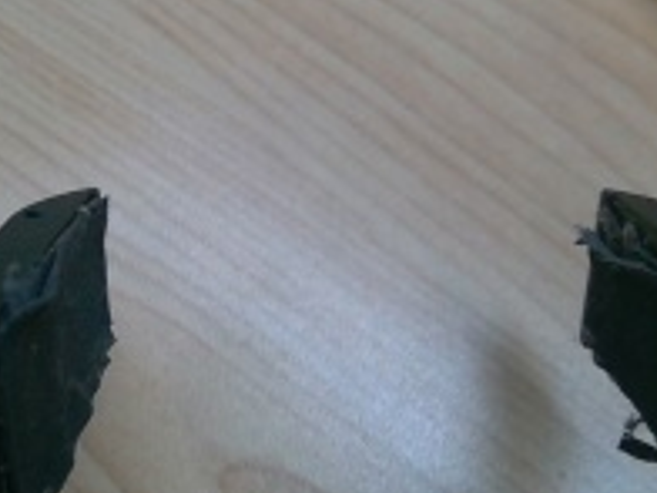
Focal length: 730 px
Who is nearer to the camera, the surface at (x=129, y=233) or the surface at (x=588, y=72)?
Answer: surface at (x=129, y=233)
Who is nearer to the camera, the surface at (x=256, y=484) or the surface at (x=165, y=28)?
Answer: surface at (x=256, y=484)
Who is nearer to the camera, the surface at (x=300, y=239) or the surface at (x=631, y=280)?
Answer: surface at (x=631, y=280)
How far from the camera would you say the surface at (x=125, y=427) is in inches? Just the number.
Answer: 4.5
